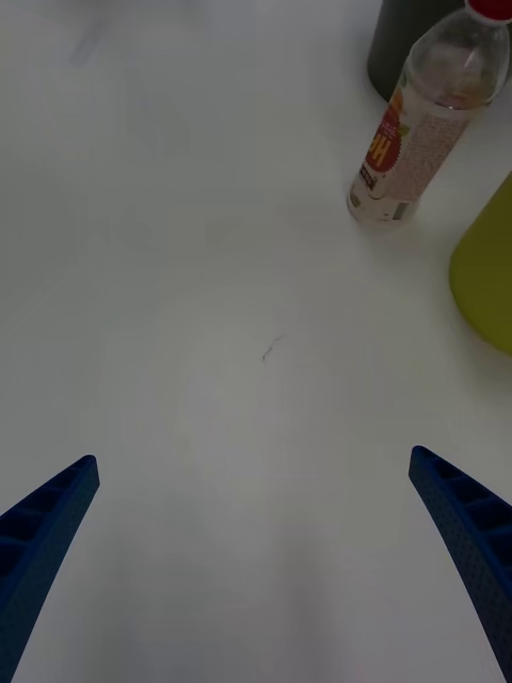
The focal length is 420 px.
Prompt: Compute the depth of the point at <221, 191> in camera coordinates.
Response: about 0.401 metres

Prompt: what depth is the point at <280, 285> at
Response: about 0.373 metres

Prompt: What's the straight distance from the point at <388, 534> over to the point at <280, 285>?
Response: about 0.218 metres

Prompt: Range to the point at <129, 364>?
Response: about 0.324 metres

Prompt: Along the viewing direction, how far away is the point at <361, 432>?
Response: about 0.335 metres

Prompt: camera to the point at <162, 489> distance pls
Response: about 0.295 metres

